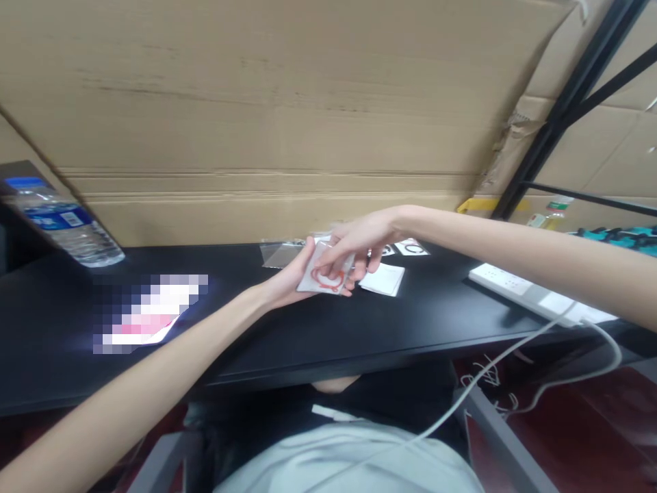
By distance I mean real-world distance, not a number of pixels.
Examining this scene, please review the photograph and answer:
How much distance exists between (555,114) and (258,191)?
2.286 ft

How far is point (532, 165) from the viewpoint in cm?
44.7

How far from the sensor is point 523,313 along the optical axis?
33.9 cm

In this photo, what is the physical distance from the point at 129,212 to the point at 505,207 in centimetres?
94.3

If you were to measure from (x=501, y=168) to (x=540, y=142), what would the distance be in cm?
10.0

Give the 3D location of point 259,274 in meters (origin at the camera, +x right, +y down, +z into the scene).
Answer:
(-0.139, 0.076, 0.465)

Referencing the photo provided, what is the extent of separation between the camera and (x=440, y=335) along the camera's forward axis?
1.043 feet

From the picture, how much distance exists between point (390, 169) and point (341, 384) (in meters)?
0.68

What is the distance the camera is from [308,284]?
33.0 centimetres

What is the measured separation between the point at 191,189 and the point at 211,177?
0.06m

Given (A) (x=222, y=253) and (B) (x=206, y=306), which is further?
(A) (x=222, y=253)

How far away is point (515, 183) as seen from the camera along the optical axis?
1.579ft

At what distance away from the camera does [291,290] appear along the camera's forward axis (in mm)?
319

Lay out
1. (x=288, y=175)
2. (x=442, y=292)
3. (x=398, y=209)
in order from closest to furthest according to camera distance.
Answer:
(x=398, y=209) → (x=442, y=292) → (x=288, y=175)

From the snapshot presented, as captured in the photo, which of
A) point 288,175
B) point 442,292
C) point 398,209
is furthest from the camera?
point 288,175

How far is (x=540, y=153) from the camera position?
422 millimetres

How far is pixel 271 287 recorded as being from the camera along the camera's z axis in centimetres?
30.3

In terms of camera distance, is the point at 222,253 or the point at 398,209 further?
the point at 222,253

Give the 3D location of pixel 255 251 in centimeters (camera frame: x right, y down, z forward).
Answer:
(-17.3, 1.3, 54.9)

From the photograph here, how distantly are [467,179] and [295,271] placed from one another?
55.1cm

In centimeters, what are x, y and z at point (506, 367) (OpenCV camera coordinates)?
(76.4, 69.1, 82.3)

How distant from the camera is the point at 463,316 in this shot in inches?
13.49

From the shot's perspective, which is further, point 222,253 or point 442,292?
point 222,253
